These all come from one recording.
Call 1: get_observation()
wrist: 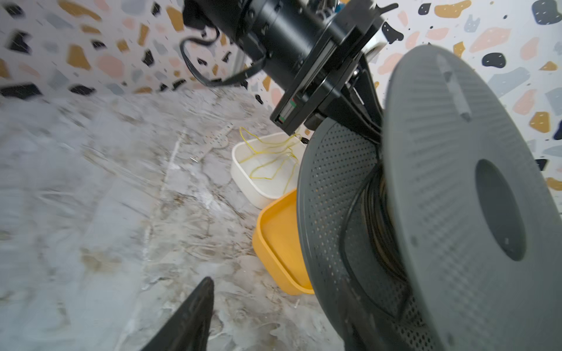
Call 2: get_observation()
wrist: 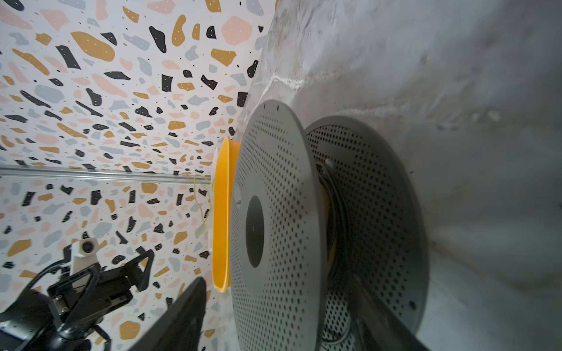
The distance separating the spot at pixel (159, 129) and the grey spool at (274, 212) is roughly 66.0 centimetres.
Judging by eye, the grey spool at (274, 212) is 12.3 centimetres from the camera.
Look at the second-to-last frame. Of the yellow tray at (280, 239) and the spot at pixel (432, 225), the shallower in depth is the spot at pixel (432, 225).
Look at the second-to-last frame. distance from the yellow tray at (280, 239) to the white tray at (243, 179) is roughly 14.5 centimetres
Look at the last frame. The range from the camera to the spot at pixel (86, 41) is 39.3 centimetres.
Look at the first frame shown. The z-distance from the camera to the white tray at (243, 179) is 42.9 centimetres.
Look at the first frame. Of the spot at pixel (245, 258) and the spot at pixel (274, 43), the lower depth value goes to the spot at pixel (274, 43).
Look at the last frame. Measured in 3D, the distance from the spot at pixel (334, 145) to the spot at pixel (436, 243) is 9.8 centimetres.
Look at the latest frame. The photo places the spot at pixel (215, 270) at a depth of 38.4 centimetres.
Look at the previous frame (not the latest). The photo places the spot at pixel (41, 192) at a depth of 30.6 centimetres.
